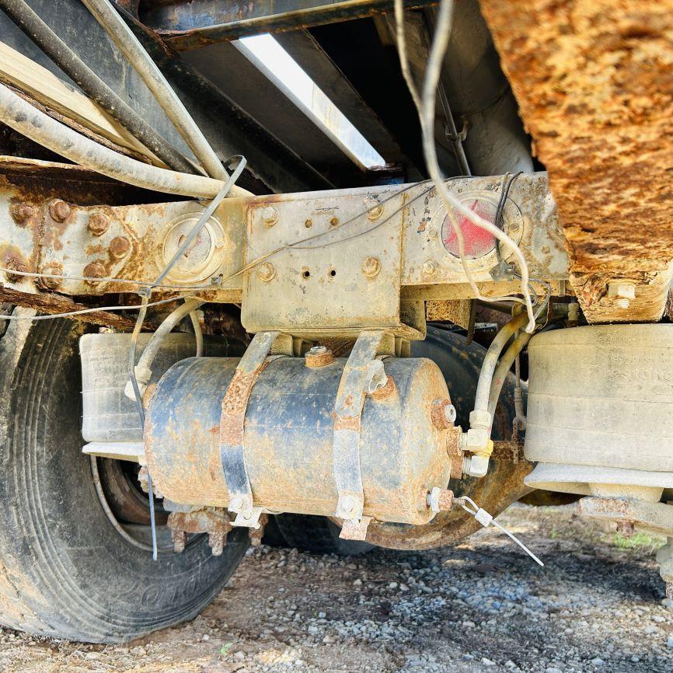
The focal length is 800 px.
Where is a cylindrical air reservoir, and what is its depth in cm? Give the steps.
Location: (301, 438)
Edge pixels: (144, 433), (449, 443)
Span in the image = √((449 - 144)² + (443 - 433)²) = 305 px
True span ≈ 37.4 cm
Depth = focal length · true span / span in the image = 800 · 37.4 / 305 = 98.1 cm
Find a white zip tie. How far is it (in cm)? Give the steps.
Location: (491, 521)
Edge pixels: (458, 498), (544, 563)
Span in the image = √((544 - 458)² + (563 - 498)²) = 108 px
True span ≈ 13.9 cm
Depth = focal length · true span / span in the image = 800 · 13.9 / 108 = 103.0 cm
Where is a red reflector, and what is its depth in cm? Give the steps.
Location: (469, 231)
Edge pixels: (455, 256), (489, 202)
Span in the image = √((489 - 455)² + (256 - 202)²) = 64 px
True span ≈ 7.6 cm
Depth = focal length · true span / span in the image = 800 · 7.6 / 64 = 95.0 cm
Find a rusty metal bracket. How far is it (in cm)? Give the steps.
Location: (349, 428)
Edge pixels: (343, 535), (364, 331)
Span in the image = √((364 - 343)² + (535 - 331)²) = 205 px
True span ≈ 24.3 cm
Depth = focal length · true span / span in the image = 800 · 24.3 / 205 = 94.8 cm
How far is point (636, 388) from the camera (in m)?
0.99
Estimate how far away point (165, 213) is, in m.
1.06
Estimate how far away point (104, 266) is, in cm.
104.9
